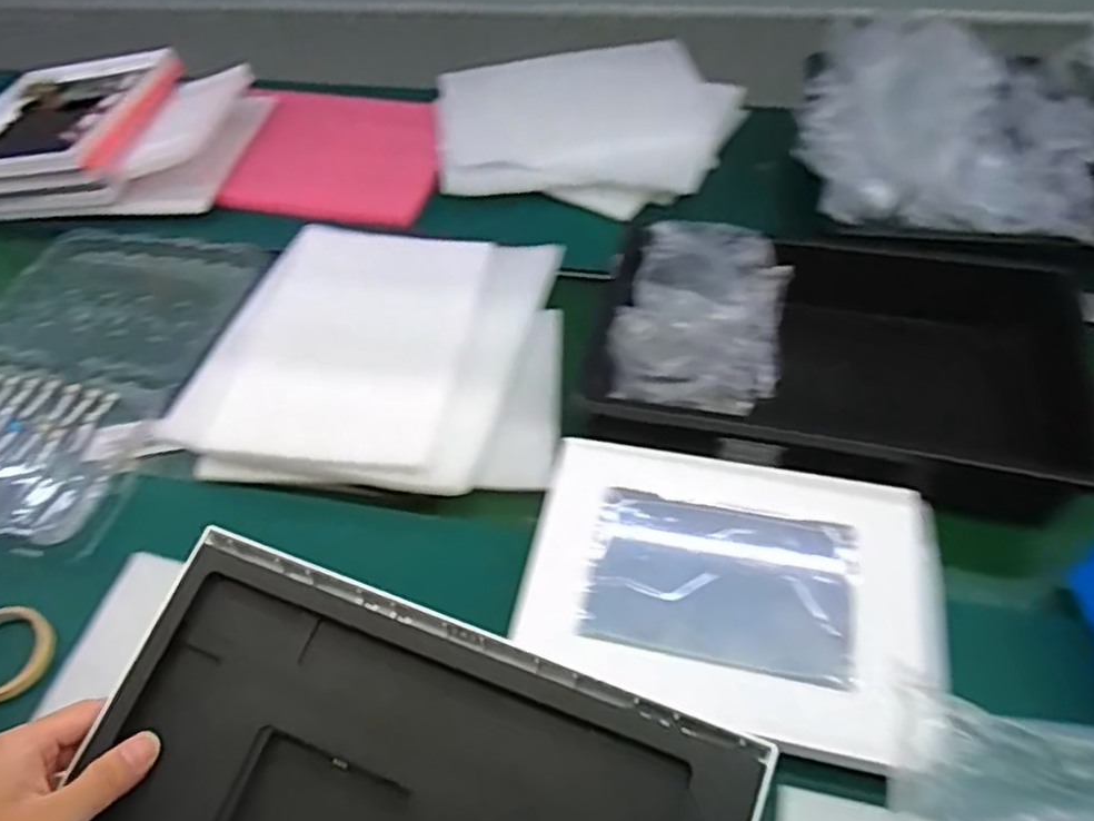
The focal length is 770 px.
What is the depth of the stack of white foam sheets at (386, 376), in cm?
82.1
